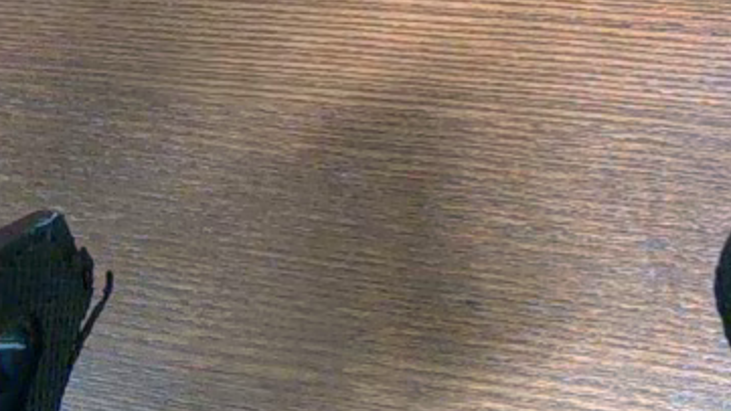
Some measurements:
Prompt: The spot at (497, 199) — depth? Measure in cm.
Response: 18.5 cm

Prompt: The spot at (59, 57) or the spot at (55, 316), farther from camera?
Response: the spot at (59, 57)

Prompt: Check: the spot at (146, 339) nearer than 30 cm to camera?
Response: yes

